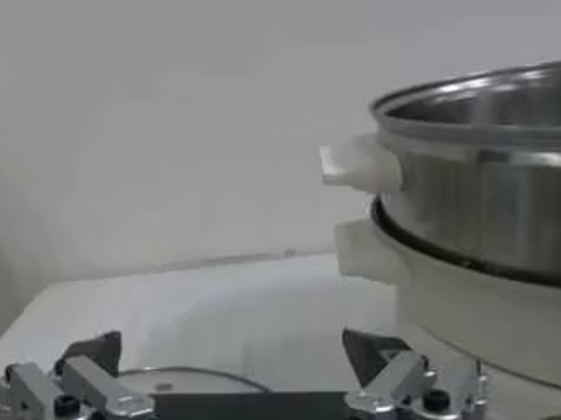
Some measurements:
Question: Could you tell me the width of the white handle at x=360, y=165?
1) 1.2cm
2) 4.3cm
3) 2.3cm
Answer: 2)

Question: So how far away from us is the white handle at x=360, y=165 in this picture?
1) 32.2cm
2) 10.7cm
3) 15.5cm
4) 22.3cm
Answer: 1)

